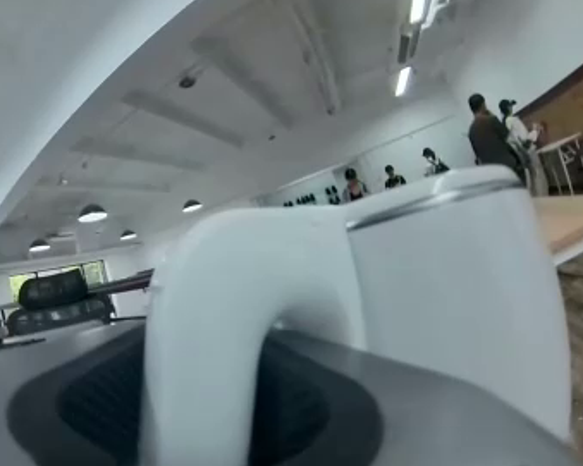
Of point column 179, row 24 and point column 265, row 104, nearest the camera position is point column 179, row 24.
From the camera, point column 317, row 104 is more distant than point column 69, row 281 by 5.26 metres.
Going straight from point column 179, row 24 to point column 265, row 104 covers 4.34 metres.
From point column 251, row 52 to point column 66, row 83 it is 2.96 metres.
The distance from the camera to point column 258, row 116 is 5.79 metres.
